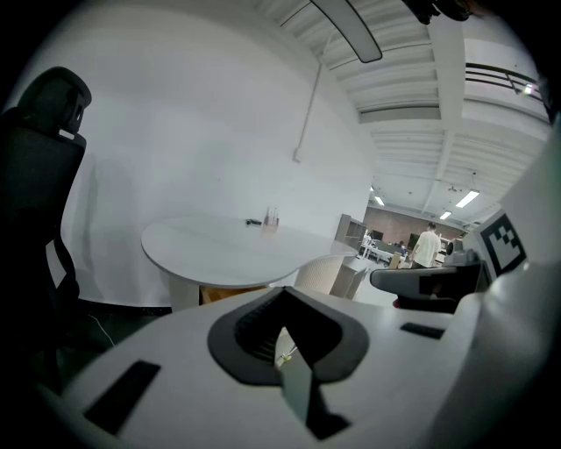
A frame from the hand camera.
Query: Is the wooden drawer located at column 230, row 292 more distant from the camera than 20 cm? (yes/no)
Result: yes
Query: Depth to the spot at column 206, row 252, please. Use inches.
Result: approximately 11.6 in
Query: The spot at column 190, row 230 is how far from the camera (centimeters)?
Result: approximately 39.7 cm
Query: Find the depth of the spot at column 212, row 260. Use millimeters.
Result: approximately 270 mm
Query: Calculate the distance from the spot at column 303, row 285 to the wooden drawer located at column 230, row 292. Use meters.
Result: approximately 0.544 m
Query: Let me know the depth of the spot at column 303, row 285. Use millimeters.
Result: approximately 849 mm
